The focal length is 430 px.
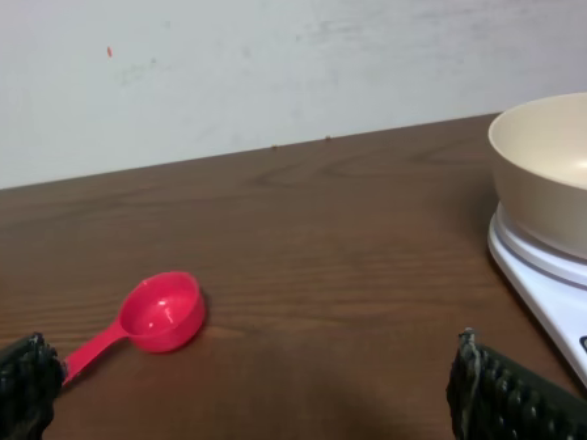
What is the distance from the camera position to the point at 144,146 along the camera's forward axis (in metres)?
0.597

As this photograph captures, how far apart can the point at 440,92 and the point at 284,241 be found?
332 millimetres

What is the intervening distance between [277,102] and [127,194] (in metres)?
0.235

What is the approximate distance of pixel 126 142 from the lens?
59.1cm

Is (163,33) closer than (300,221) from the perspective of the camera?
No

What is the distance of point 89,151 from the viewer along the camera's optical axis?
594 millimetres

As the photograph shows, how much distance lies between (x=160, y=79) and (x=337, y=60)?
9.17 inches

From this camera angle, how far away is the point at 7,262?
17.38 inches

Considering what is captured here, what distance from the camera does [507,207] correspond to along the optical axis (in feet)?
1.027

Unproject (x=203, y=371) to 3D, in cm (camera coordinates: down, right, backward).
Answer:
(10.6, -6.3, -29.4)

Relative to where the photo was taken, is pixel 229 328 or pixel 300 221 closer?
pixel 229 328

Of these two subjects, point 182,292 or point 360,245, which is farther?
point 360,245

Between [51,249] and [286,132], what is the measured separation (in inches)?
13.26

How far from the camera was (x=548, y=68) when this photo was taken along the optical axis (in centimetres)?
58.2

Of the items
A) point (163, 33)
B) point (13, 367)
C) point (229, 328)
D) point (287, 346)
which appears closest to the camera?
point (13, 367)

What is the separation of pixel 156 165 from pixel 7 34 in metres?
0.248

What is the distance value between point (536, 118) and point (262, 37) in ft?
1.074

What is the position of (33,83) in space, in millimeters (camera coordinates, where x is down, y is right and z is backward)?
(-183, -348, -536)

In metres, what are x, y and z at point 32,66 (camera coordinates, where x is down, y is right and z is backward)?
(-0.201, -0.342, -0.524)

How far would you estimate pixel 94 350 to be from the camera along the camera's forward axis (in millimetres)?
295

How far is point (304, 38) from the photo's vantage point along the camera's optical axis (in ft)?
1.759

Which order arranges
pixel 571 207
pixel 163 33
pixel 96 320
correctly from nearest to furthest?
1. pixel 571 207
2. pixel 96 320
3. pixel 163 33

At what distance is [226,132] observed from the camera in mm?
595
